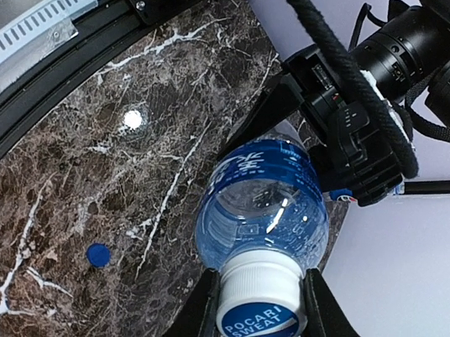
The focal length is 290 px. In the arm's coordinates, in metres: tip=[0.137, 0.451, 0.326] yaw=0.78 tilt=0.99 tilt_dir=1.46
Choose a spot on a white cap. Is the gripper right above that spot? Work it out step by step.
White cap: at (262, 303)
Going straight down, the gripper lands at: (208, 263)
Error right in the image: about -0.016 m (measured in the arm's xy plane; from this camera angle, the point appears right of the landing spot)
Error up in the image: about 0.001 m
Image right, in the arm's axes = (cos(yaw), sin(yaw)) = (cos(0.78), sin(0.78)) = (0.711, 0.703)
Image up, in the arm's axes = (-sin(yaw), cos(yaw)) = (-0.703, 0.711)
Move = error right * image right + error up * image up = -0.016 * (0.711, 0.703) + 0.001 * (-0.703, 0.711) = (-0.012, -0.011) m
Target = tip + move = (0.137, 0.451) + (-0.012, -0.011) = (0.125, 0.440) m
Length of the move = sqrt((-0.012)^2 + (-0.011)^2) = 0.016 m
Lined up (within 0.02 m)? 0.016 < 0.02, so yes
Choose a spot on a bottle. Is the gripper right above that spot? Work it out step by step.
Bottle: at (262, 227)
Going straight down, the gripper lands at: (208, 263)
Error right in the image: about 0.008 m
Error up in the image: about 0.018 m
Image right, in the arm's axes = (cos(yaw), sin(yaw)) = (cos(0.78), sin(0.78)) = (0.711, 0.703)
Image up, in the arm's axes = (-sin(yaw), cos(yaw)) = (-0.703, 0.711)
Move = error right * image right + error up * image up = 0.008 * (0.711, 0.703) + 0.018 * (-0.703, 0.711) = (-0.007, 0.018) m
Target = tip + move = (0.137, 0.451) + (-0.007, 0.018) = (0.130, 0.469) m
Length of the move = sqrt((-0.007)^2 + 0.018^2) = 0.019 m
Lined up (within 0.02 m)? 0.019 < 0.02, so yes
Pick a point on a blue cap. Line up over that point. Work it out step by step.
Blue cap: at (97, 253)
Going straight down, the gripper lands at: (208, 263)
Error right in the image: about 0.034 m (measured in the arm's xy plane; from this camera angle, the point appears left of the landing spot)
Error up in the image: about -0.076 m (measured in the arm's xy plane; from this camera angle, the point appears above the landing spot)
Image right, in the arm's axes = (cos(yaw), sin(yaw)) = (cos(0.78), sin(0.78)) = (0.711, 0.703)
Image up, in the arm's axes = (-sin(yaw), cos(yaw)) = (-0.703, 0.711)
Move = error right * image right + error up * image up = 0.034 * (0.711, 0.703) + (-0.076) * (-0.703, 0.711) = (0.078, -0.030) m
Target = tip + move = (0.137, 0.451) + (0.078, -0.030) = (0.215, 0.421) m
Length of the move = sqrt(0.078^2 + (-0.030)^2) = 0.084 m
Lined up before the move (within 0.02 m)? 0.084 >= 0.02, so no
